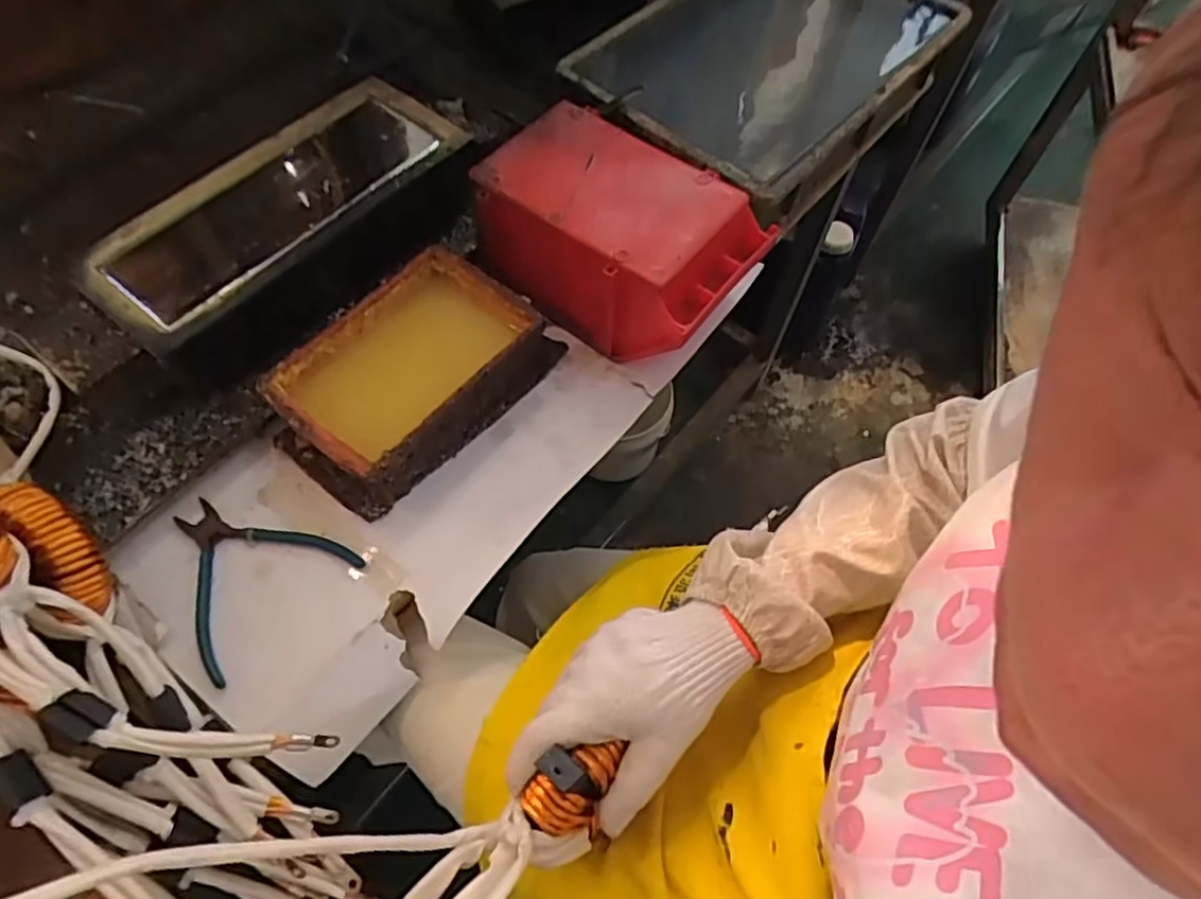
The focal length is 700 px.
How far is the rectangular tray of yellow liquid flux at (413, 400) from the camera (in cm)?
59.4
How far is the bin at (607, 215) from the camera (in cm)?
62.6
